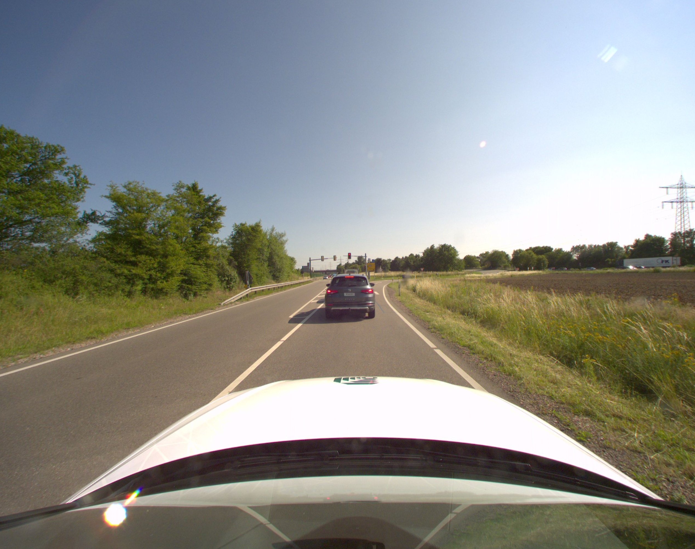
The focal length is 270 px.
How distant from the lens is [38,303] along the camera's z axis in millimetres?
8770

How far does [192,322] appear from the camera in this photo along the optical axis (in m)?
9.31

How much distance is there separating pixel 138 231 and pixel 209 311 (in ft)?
18.1

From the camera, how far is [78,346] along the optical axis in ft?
21.0

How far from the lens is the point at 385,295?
19979 millimetres

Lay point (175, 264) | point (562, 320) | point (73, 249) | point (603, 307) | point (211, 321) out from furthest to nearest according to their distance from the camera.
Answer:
point (175, 264) → point (73, 249) → point (211, 321) → point (603, 307) → point (562, 320)

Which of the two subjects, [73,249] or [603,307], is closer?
[603,307]

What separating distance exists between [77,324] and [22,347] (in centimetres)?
233

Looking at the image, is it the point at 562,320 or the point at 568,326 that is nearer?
the point at 568,326

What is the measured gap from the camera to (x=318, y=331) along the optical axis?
24.2 ft

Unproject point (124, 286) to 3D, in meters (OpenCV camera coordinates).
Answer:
(-10.19, 0.53, 12.39)

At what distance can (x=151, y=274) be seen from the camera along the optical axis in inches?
540

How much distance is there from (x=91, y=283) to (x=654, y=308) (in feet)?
58.3

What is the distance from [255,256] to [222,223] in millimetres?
9227

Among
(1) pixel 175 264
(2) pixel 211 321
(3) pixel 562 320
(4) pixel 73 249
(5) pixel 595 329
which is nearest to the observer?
(5) pixel 595 329

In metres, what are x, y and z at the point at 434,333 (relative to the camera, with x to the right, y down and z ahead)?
(2.33, 1.54, 7.07)

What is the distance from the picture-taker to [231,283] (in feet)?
73.1

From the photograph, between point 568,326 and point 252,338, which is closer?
point 568,326

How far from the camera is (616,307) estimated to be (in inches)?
268

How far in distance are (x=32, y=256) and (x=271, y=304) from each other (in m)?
9.46

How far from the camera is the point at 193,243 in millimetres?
16586

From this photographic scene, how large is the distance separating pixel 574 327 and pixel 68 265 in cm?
1540

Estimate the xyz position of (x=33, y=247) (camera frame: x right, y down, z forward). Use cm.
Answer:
(-1269, -110, 1103)
